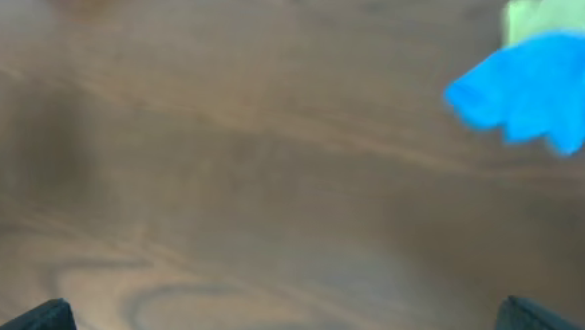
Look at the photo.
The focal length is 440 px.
How far is point [224, 79] from me, looking through this camera (inches)? Reply in plain English.
Its depth is about 21.5 inches.
How far is point [244, 323] from me, looking through this camera (inches)? Reply in plain English.
Its depth is about 14.7 inches.
How far is point [396, 153] from me, looking through this camera (inches)? Reply in plain English.
Its depth is about 18.4 inches.
How far is point [138, 251] from me, looking through this camera (inches)? Reply in plain English.
Its depth is about 16.5 inches.
How far is point [344, 305] from me, looking through this camera (inches)? Reply in plain English.
Its depth is about 14.9 inches.
How far is point [133, 307] from me, looking through this camera (inches)? Reply in plain English.
Its depth is about 15.3 inches.
